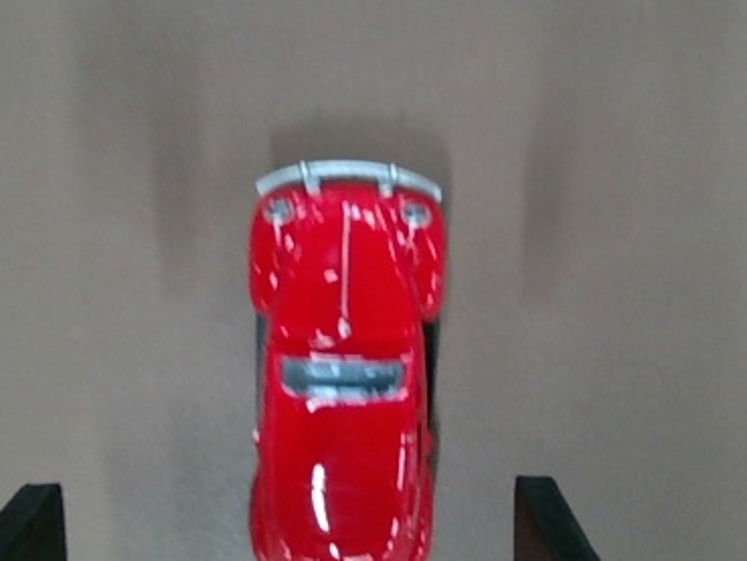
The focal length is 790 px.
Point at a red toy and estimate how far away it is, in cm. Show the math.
Position in the image: (347, 233)
Opposite edges: (258, 386), (432, 386)
Size in the image = 432 − 258 = 174 px
Actual size ≈ 3.9 cm
Distance = focal length × actual size / size in the image = 790 × 3.9 / 174 = 17.7 cm
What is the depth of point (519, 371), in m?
0.201
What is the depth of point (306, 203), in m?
0.174
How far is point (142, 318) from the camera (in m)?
0.200
